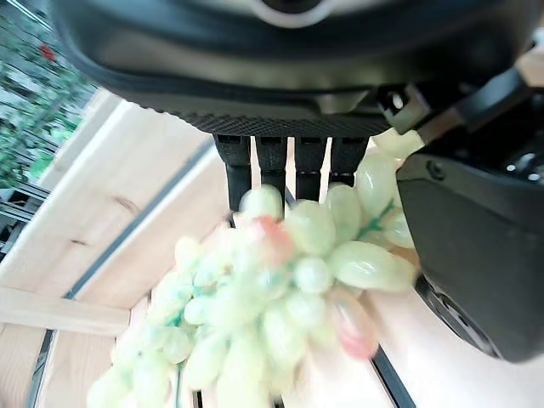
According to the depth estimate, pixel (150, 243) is 0.275 meters from the camera.
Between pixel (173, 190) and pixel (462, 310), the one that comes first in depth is pixel (462, 310).
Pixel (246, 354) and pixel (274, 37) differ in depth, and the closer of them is pixel (274, 37).
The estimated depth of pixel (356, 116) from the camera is 0.069 meters.
